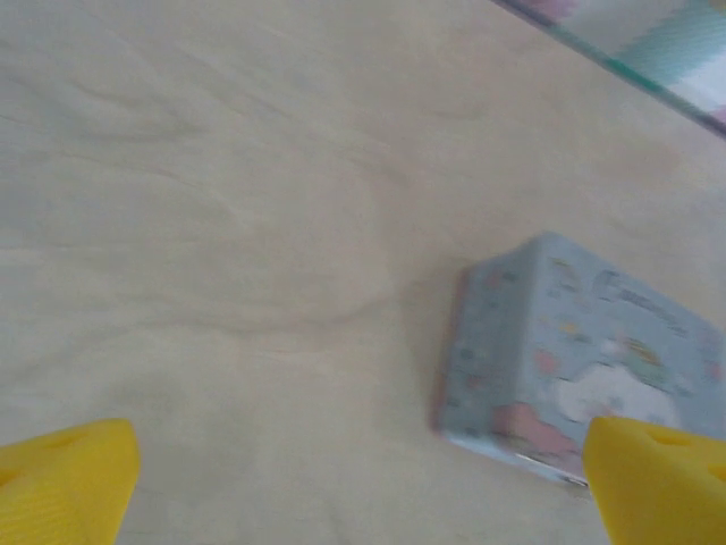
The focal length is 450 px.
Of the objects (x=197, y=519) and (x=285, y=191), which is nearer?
(x=197, y=519)

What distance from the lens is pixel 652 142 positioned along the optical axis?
475mm

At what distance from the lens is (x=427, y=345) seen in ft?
0.965

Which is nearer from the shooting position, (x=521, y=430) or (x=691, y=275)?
(x=521, y=430)

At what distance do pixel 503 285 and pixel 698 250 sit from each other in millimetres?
333

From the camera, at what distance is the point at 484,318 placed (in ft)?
0.895

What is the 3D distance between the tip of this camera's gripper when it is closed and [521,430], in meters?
0.154

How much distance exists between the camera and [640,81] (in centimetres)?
51.8

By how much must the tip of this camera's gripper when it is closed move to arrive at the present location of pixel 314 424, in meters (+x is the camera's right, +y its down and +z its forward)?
(-0.024, 0.049, 0.158)

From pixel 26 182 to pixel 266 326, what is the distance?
140 mm

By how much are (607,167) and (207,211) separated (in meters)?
0.378

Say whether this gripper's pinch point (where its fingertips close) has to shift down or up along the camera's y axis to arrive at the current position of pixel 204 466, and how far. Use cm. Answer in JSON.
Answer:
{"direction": "down", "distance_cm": 6.1}

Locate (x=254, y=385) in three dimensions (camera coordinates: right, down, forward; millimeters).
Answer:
(-55, 61, 242)

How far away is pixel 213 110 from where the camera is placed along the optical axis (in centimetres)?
27.1

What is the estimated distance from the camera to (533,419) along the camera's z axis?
222 millimetres

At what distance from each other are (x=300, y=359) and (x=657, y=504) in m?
0.202

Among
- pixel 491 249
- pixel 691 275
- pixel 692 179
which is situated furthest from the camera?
pixel 692 179

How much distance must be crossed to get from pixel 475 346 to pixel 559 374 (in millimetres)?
50

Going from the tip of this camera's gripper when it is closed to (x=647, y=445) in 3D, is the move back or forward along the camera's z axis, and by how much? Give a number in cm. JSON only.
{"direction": "back", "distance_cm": 1.8}

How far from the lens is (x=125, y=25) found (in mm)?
261

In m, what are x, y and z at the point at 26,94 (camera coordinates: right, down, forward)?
(-0.172, -0.093, 0.230)

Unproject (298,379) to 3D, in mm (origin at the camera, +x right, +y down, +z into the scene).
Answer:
(-33, 60, 253)

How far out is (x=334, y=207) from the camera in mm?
290

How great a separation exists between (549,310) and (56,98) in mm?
290

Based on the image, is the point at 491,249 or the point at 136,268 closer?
the point at 136,268

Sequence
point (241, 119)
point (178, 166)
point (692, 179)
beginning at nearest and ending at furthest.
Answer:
point (178, 166)
point (241, 119)
point (692, 179)

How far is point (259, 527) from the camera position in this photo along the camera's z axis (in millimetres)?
226
